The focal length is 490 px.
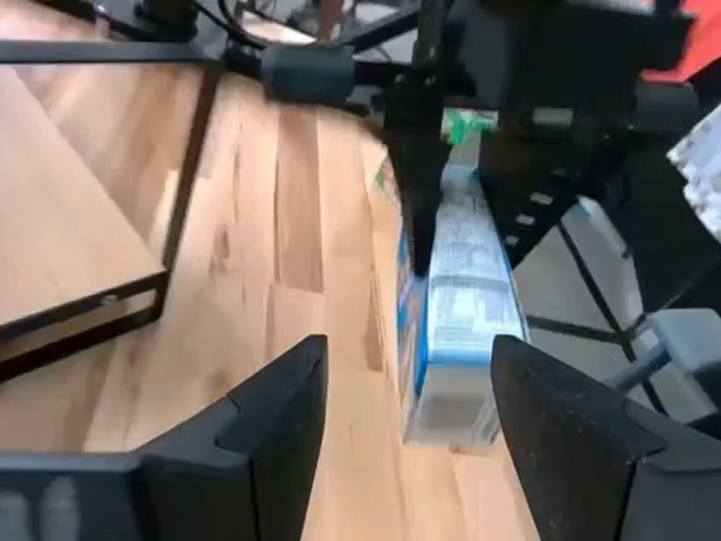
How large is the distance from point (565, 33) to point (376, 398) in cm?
26.1

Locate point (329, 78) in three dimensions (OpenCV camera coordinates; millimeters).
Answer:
(-11, -70, 179)

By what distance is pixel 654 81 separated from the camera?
19.7 cm

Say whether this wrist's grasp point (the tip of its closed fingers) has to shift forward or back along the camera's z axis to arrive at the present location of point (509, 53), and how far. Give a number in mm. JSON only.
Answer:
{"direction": "forward", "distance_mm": 47}

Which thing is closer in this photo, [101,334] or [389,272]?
[101,334]

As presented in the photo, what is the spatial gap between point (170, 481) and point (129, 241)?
28.1 cm

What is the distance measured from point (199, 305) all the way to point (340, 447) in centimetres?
13.3

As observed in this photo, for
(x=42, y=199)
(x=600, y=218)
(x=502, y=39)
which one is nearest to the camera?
(x=502, y=39)

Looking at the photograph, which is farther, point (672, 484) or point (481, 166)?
point (481, 166)

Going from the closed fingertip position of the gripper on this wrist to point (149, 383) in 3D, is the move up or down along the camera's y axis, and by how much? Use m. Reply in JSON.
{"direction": "down", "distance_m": 0.046}

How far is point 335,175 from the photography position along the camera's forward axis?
1.659 ft

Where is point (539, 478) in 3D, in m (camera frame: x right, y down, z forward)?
(0.031, 0.036, 0.082)

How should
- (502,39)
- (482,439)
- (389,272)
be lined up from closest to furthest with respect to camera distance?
1. (502,39)
2. (482,439)
3. (389,272)

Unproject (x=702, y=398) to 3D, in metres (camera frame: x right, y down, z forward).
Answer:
(1.532, 0.576, 2.116)

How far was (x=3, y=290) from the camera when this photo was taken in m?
0.239

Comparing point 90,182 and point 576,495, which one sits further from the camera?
point 90,182

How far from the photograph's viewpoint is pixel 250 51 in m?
0.559

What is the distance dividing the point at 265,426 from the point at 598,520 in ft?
0.156

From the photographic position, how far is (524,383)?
0.286ft

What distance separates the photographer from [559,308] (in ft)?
6.730

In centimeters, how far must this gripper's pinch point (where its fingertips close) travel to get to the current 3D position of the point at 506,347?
2.1

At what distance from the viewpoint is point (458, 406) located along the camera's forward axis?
0.191 metres

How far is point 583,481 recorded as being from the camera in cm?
6.9

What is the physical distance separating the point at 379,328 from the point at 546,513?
307mm

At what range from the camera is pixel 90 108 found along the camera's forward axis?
0.424m

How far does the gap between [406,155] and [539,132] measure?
57mm

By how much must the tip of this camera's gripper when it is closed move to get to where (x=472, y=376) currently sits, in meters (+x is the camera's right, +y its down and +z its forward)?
(0.029, 0.019, 0.070)
